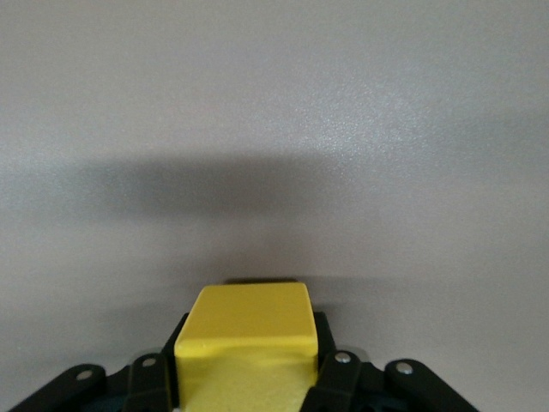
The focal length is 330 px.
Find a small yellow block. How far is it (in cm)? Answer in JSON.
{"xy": [246, 348], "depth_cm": 11.4}
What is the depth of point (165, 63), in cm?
14.8
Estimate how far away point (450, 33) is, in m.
0.144
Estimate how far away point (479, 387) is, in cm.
16.6
